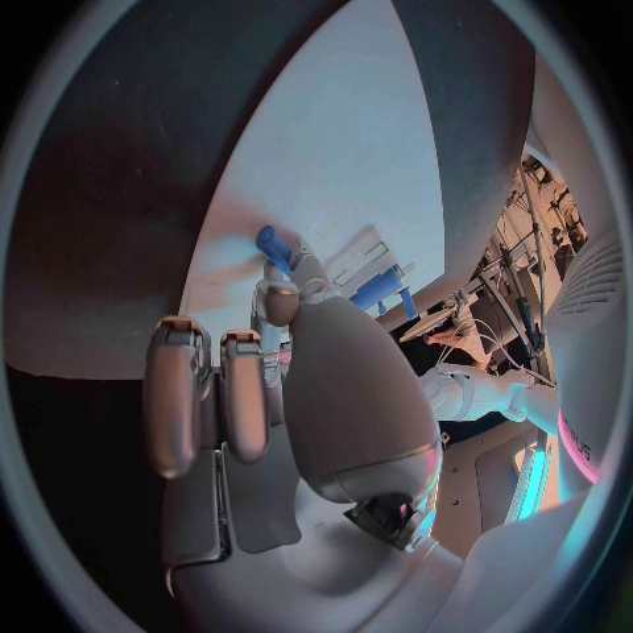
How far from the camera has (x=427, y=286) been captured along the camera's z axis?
1.174ft

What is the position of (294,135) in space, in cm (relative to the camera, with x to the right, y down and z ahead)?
(-0.8, -6.8, 6.6)

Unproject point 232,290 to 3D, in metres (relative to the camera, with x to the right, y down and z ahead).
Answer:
(-0.068, -0.017, 0.143)

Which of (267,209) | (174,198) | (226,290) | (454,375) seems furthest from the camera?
(454,375)

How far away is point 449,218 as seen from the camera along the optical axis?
156 millimetres

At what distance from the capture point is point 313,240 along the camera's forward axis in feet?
0.423

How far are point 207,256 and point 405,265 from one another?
0.221 meters

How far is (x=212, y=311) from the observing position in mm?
156

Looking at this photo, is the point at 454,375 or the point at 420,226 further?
the point at 454,375

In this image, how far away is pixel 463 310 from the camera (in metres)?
1.116

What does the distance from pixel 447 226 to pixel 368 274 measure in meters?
0.126

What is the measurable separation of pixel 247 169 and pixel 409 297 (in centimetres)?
26.6

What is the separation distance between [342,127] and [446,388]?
43.7cm

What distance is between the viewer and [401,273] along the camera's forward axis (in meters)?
0.179

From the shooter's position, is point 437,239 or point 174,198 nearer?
point 174,198

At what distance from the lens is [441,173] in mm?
103

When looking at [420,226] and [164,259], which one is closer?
[164,259]

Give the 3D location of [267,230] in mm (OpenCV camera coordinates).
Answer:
(-28, -43, 104)

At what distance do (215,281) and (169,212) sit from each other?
6.0cm

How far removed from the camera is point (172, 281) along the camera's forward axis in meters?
0.106

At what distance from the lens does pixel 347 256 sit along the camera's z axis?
152 millimetres

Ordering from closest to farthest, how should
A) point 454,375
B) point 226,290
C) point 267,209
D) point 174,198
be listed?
1. point 174,198
2. point 267,209
3. point 226,290
4. point 454,375

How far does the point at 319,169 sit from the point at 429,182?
95 mm
